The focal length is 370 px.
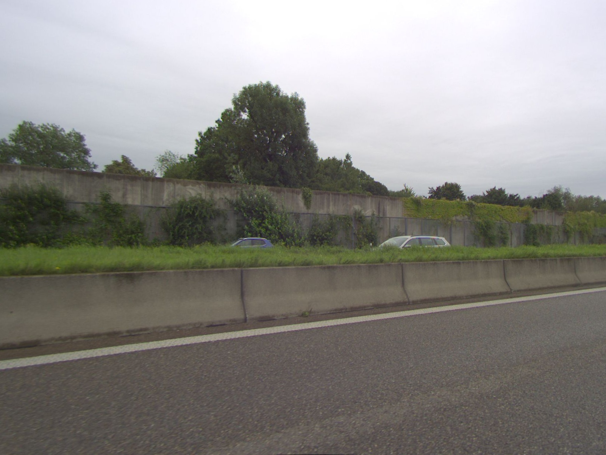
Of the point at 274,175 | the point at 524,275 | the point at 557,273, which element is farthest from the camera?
the point at 274,175

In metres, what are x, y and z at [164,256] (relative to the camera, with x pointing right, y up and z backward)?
(-2.24, -0.45, -6.13)

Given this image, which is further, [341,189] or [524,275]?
[341,189]

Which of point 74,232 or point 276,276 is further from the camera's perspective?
point 74,232

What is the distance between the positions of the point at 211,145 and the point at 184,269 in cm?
4560

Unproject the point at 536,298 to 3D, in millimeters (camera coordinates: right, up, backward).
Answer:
(5130, -1510, -7984)

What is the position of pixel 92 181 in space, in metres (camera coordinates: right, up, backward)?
(-15.44, 3.23, -28.14)

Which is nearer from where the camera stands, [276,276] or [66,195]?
[276,276]

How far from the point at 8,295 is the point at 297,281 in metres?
4.01

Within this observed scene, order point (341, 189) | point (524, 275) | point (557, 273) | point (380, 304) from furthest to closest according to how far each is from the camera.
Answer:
point (341, 189) → point (557, 273) → point (524, 275) → point (380, 304)

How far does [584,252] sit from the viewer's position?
11930 mm

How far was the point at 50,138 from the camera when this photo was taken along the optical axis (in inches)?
2463

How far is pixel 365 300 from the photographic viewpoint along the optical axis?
7.04m

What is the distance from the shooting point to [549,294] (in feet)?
28.4

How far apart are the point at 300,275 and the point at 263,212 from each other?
26869 millimetres

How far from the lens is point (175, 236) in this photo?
30.1 metres

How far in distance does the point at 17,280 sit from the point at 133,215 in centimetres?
2592

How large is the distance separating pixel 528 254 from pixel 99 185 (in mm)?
28161

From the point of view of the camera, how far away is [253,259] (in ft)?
21.4

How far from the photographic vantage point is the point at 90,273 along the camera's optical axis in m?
5.09

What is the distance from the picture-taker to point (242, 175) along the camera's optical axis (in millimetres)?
38059

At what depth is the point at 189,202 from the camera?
30.1m

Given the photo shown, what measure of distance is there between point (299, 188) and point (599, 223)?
61.3 meters
